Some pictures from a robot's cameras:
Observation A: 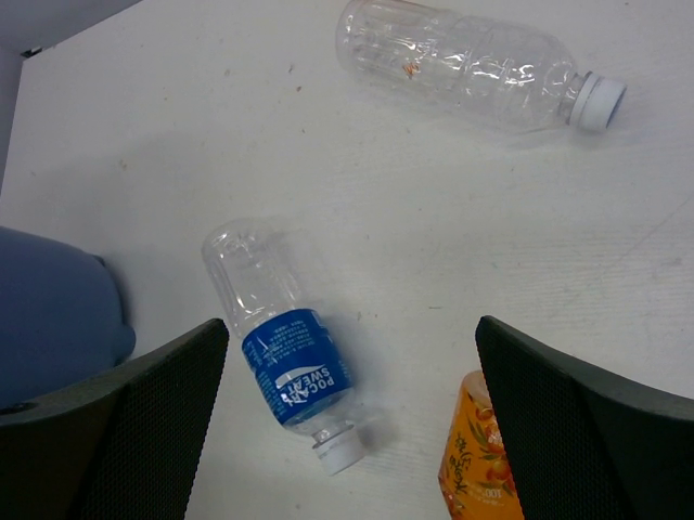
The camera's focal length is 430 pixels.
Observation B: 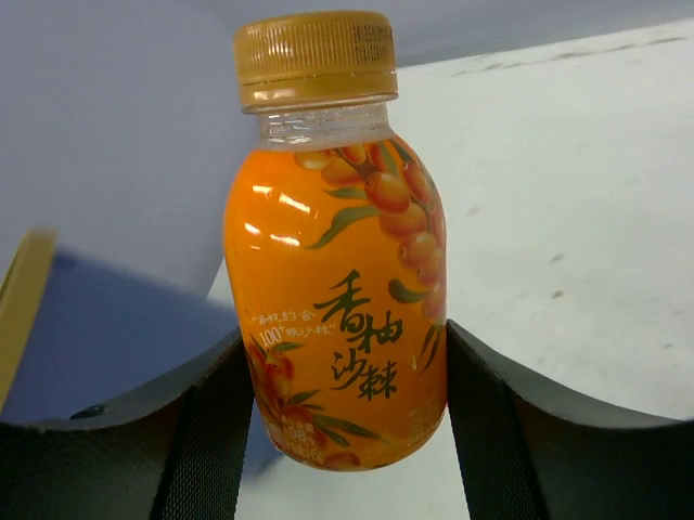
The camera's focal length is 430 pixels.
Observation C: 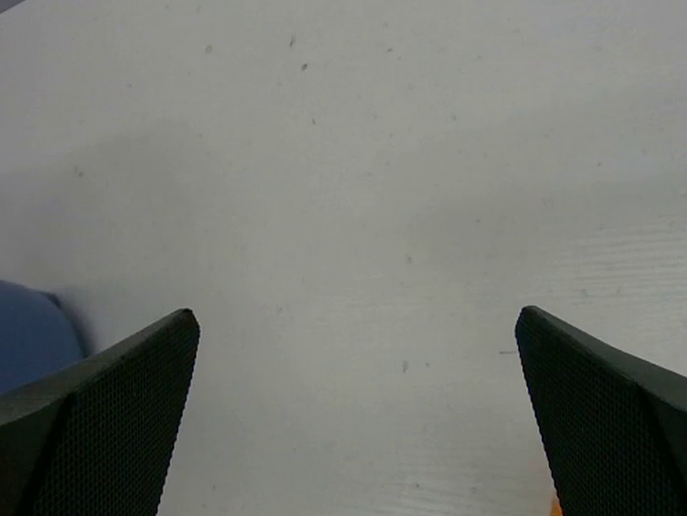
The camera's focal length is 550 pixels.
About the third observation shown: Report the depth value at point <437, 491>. About 30.8 cm from the camera.
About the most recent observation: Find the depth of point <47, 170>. 55.6 cm, roughly.
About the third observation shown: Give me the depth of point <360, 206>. That's 36.4 cm.
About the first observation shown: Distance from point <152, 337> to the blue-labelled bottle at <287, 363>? About 23.0 cm apart.
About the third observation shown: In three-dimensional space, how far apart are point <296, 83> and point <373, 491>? About 28.9 cm, straight-line.
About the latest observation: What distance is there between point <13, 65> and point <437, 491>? I get 64.4 cm.
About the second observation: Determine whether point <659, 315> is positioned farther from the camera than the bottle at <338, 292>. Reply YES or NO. YES.
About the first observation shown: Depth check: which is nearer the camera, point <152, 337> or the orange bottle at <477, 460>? Looks like the orange bottle at <477, 460>.
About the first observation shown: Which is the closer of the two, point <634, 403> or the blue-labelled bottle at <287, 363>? That's point <634, 403>.
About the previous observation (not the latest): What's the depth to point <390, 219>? Depth: 9.8 cm.
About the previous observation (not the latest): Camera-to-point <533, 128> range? Close to 35.0 cm.
